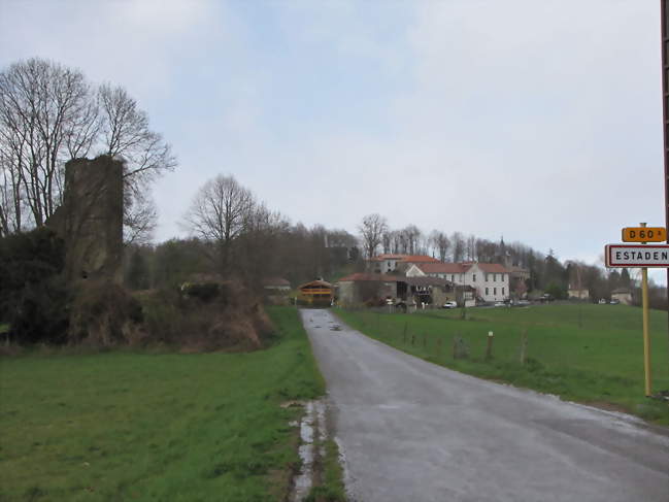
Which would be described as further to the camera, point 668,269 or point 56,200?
point 56,200

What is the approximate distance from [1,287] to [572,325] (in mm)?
55030

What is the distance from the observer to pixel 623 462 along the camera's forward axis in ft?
23.9

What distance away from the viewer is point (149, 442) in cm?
1034

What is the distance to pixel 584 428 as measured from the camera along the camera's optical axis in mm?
9544

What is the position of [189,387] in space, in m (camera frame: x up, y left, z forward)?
(-4.15, 4.43, 18.44)

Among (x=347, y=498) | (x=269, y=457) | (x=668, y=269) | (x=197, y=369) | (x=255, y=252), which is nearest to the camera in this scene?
(x=347, y=498)

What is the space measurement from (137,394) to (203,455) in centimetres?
987

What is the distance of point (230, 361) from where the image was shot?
93.2 feet

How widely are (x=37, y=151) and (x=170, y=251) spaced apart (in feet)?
96.7

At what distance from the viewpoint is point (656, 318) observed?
76.7 meters

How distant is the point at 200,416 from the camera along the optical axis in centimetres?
1238

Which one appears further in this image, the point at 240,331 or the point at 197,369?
the point at 240,331

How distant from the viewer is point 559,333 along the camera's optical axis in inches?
1957

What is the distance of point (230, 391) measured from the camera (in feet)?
53.2

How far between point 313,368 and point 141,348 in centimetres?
1750

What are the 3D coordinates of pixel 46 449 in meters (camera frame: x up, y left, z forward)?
(-3.36, 4.85, 10.21)

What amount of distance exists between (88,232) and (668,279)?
39.8 metres

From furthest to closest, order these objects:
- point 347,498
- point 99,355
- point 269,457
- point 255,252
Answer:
point 255,252, point 99,355, point 269,457, point 347,498

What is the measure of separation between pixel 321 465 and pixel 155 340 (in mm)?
30535

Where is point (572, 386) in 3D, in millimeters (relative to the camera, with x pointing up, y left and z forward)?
(-3255, -5738, 14573)

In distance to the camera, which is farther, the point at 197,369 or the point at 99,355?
the point at 99,355

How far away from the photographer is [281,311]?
6975cm
